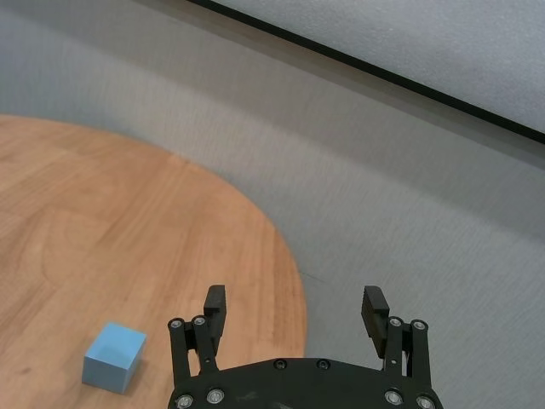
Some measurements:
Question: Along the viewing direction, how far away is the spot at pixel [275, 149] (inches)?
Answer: That's 21.5 inches.

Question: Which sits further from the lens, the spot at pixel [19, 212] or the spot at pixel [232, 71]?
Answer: It's the spot at pixel [232, 71].

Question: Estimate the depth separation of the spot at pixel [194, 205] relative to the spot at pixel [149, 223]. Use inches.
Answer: Depth difference is 2.6 inches.

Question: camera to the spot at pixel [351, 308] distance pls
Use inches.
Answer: 24.6 inches from the camera.

